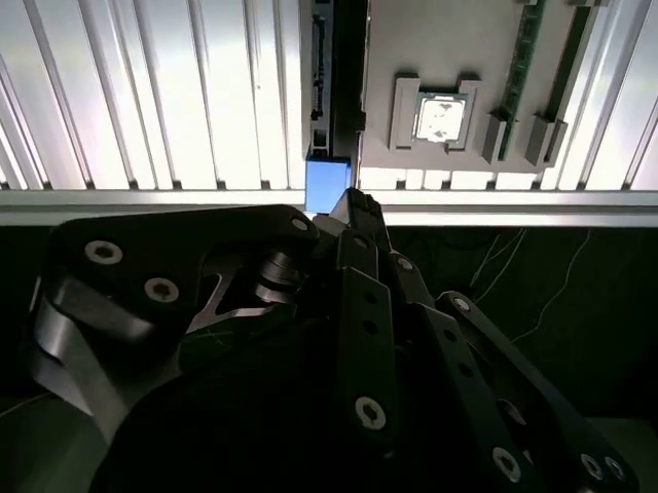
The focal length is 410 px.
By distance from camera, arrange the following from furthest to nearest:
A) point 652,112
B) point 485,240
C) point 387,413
point 485,240, point 652,112, point 387,413

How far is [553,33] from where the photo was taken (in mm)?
284

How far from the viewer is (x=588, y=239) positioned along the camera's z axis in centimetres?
135.1

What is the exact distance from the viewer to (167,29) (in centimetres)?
29.7

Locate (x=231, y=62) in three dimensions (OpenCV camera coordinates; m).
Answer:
(-0.073, -0.139, 0.308)

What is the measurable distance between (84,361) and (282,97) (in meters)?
0.285

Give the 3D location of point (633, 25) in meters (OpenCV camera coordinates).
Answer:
(0.221, -0.158, 0.291)

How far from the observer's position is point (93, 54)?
12.05 inches

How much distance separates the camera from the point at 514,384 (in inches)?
3.97

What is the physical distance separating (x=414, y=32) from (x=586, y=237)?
1.338 meters

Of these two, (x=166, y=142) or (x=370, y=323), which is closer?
(x=370, y=323)

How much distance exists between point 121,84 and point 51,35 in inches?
2.19

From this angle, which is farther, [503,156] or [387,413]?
[503,156]

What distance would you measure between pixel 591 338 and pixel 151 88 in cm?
180.1

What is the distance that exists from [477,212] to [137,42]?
0.313 m

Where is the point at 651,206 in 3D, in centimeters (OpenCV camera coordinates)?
(29.8, -3.4, 37.0)

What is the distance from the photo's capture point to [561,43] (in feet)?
0.944

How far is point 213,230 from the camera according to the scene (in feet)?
0.312

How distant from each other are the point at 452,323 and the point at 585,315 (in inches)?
68.01

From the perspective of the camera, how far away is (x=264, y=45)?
30.1 cm

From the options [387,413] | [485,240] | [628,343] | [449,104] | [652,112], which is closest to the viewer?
[387,413]

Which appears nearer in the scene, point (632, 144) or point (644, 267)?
point (632, 144)

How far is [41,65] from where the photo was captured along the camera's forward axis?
0.310 m
